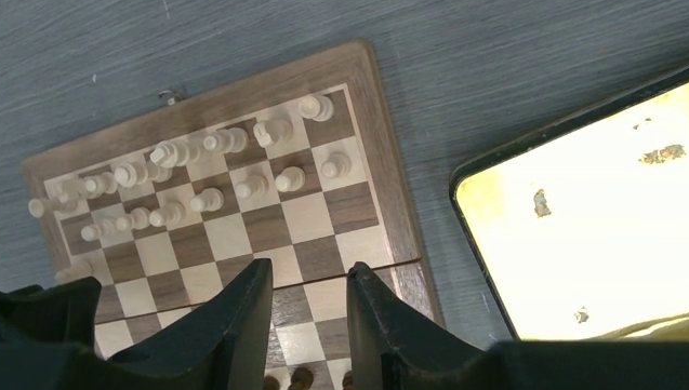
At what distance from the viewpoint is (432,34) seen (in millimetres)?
308

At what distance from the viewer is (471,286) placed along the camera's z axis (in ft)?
1.068

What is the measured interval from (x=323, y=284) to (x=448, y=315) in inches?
3.61

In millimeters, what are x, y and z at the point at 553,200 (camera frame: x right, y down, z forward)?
(132, 4, 305)

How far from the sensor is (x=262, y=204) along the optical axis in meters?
0.319

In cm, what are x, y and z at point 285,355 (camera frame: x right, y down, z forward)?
(-4.3, 11.7, 33.3)

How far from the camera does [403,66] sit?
0.314m

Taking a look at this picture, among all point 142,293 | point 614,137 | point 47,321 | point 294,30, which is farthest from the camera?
point 142,293

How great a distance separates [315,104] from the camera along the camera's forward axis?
0.915 feet

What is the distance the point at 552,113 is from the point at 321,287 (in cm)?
18.5

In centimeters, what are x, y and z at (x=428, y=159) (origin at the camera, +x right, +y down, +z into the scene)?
(5.6, -2.4, 31.9)

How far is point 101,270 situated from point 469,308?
0.281 meters

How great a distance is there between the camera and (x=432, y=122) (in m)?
0.315

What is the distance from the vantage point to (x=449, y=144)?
1.034 ft

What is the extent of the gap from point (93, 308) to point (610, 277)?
13.52 inches

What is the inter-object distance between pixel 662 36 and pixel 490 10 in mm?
97

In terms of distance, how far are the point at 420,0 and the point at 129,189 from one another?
24.3cm

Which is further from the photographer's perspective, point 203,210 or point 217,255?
point 217,255

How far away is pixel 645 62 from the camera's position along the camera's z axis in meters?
0.287

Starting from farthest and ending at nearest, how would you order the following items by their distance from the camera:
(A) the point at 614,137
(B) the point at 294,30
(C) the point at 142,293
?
(C) the point at 142,293 > (B) the point at 294,30 > (A) the point at 614,137

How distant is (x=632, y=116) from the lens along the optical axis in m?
0.290

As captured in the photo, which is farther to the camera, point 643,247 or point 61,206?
point 61,206

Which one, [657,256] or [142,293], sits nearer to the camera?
[657,256]
